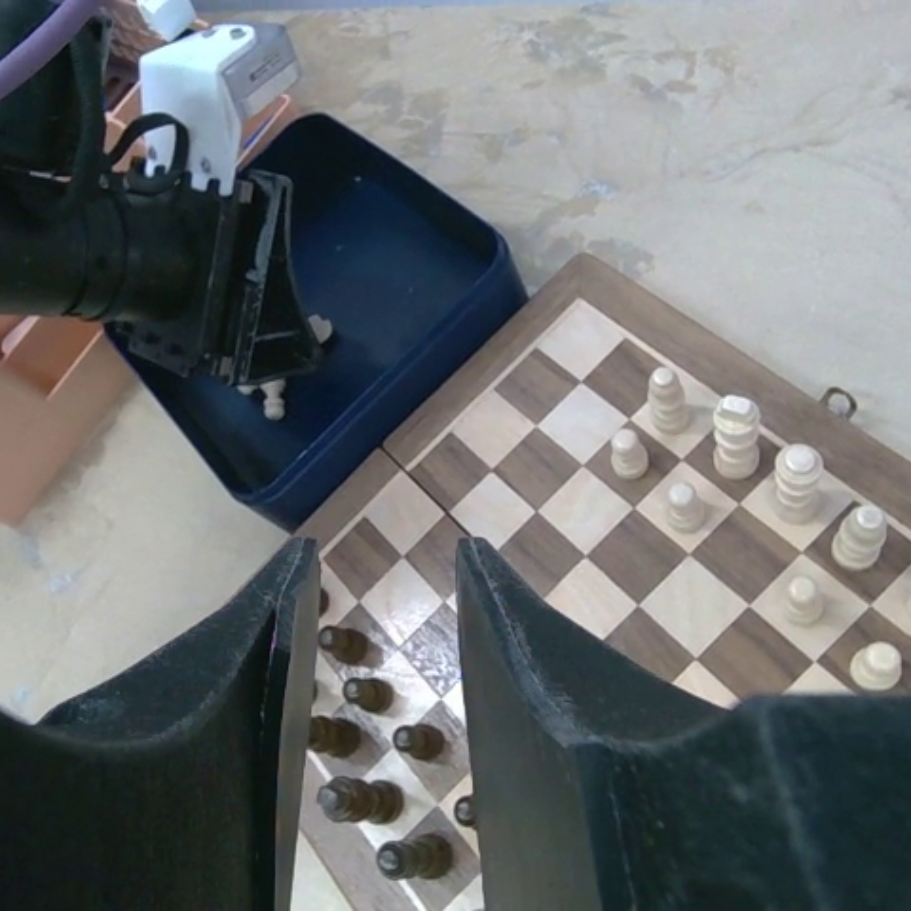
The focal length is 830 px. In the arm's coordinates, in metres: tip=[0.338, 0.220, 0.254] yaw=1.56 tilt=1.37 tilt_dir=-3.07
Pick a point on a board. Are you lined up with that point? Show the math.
Board: pixel (494, 473)
Spot straight below the gripper: (609, 737)
Gap right in the image ≈ -0.034 m
Gap up in the image ≈ 0.118 m
Image right, in the arm's axes = (cos(yaw), sin(yaw)) = (cos(1.56), sin(1.56)) = (0.011, 1.000)
Image up, in the arm's axes = (-sin(yaw), cos(yaw)) = (-1.000, 0.011)
Move = gap right × image right + gap up × image up = -0.034 × (0.011, 1.000) + 0.118 × (-1.000, 0.011) = (-0.118, -0.033) m
Goal = tip + move = (0.338, 0.220) + (-0.118, -0.033) = (0.220, 0.187) m
Length of the move = √((-0.118)² + (-0.033)²) = 0.123 m
Lined up (within 0.02 m)? 0.123 ≥ 0.02, so no
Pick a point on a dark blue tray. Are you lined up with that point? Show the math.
Dark blue tray: pixel (405, 264)
Spot straight below the gripper: (609, 737)
Gap right in the image ≈ -0.084 m
Gap up in the image ≈ 0.271 m
Image right, in the arm's axes = (cos(yaw), sin(yaw)) = (cos(1.56), sin(1.56)) = (0.011, 1.000)
Image up, in the arm's axes = (-sin(yaw), cos(yaw)) = (-1.000, 0.011)
Move = gap right × image right + gap up × image up = -0.084 × (0.011, 1.000) + 0.271 × (-1.000, 0.011) = (-0.272, -0.081) m
Goal = tip + move = (0.338, 0.220) + (-0.272, -0.081) = (0.066, 0.139) m
Length of the move = √((-0.272)² + (-0.081)²) = 0.284 m
Lined up (within 0.02 m)? 0.284 ≥ 0.02, so no
